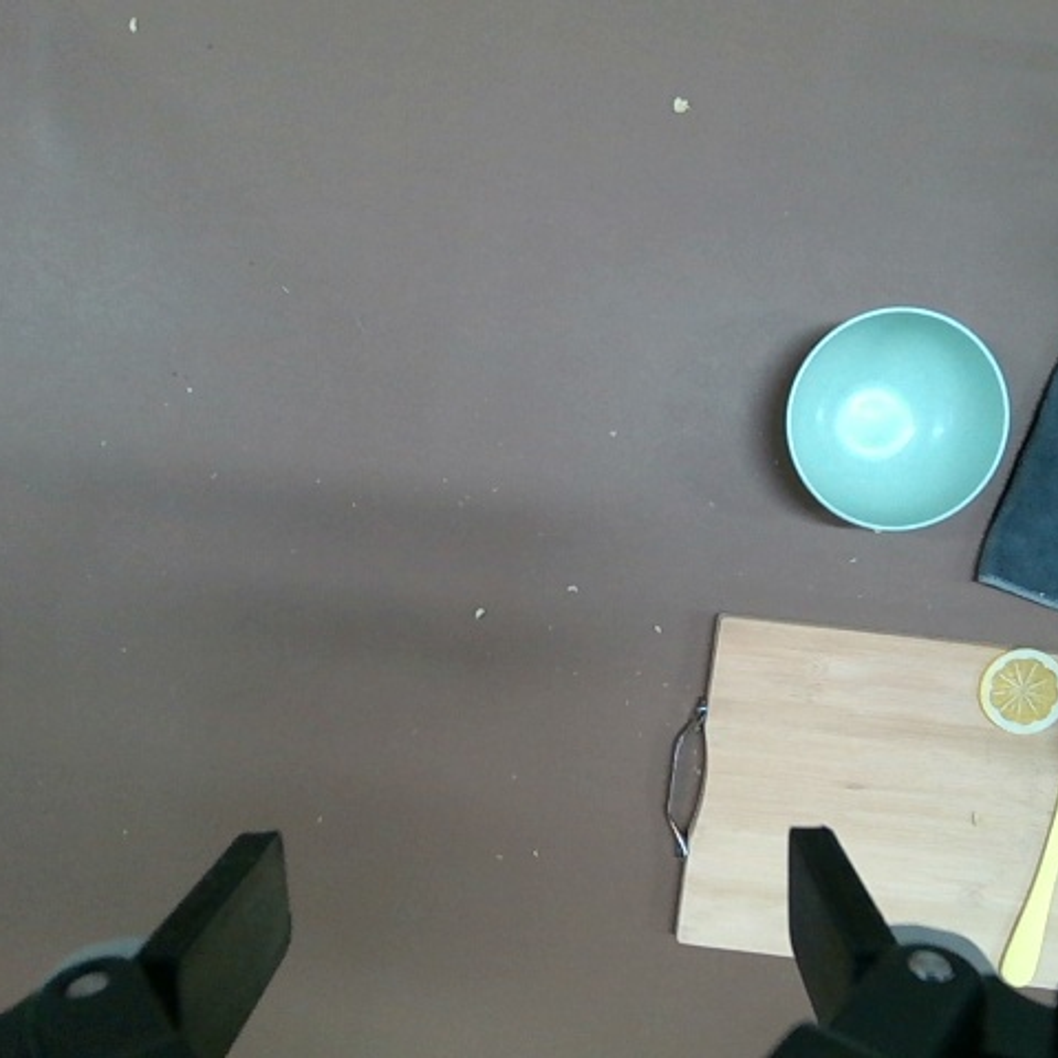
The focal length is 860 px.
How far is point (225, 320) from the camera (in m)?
0.572
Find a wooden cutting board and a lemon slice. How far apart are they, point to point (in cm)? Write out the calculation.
Wooden cutting board: pixel (851, 732), depth ≈ 57.7 cm
Lemon slice: pixel (1023, 693), depth ≈ 56.7 cm
Gap across the image ≈ 11.6 cm
Depth gap = 57.7 - 56.7 = 1.0 cm
Total distance = sqrt(gap across the image^2 + depth gap^2) = sqrt(11.6^2 + 1.0^2) = 11.6 cm
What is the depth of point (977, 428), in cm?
52.7
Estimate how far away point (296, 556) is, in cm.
58.9
